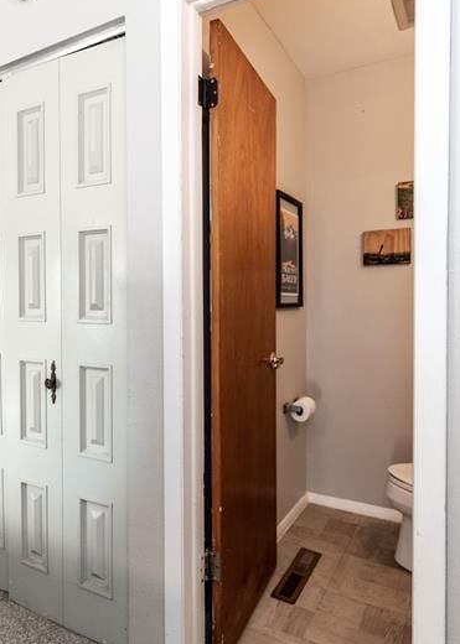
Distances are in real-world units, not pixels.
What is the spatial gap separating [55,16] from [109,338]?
1.13 metres

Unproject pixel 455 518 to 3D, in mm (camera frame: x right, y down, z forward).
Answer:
(514, 450, 1005)

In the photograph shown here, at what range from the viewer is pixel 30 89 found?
1685 millimetres

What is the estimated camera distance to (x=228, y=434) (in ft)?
5.06

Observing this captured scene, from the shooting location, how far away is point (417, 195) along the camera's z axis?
1057mm

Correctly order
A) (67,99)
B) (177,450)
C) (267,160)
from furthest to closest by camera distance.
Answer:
(267,160) > (67,99) > (177,450)

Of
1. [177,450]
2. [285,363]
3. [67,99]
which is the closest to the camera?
[177,450]

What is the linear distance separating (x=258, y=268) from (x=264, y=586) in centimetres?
138

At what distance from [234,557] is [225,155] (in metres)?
1.41

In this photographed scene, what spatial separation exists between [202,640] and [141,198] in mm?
1452

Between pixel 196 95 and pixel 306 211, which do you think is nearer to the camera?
pixel 196 95

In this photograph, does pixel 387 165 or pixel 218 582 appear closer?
pixel 218 582

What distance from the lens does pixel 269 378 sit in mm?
1980

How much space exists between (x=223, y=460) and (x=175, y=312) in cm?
54

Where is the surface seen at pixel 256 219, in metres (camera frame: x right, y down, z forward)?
(0.10, -0.41, 1.83)

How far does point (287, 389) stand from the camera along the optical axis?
255 cm

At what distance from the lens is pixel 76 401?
1582 millimetres

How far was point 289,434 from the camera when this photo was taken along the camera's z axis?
2567 millimetres

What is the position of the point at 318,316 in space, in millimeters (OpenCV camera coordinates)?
(557, -28, 2864)

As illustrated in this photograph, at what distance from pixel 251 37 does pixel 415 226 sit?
1.59 meters

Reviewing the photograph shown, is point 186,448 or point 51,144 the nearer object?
point 186,448

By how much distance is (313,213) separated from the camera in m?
2.88

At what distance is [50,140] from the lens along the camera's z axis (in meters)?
1.64
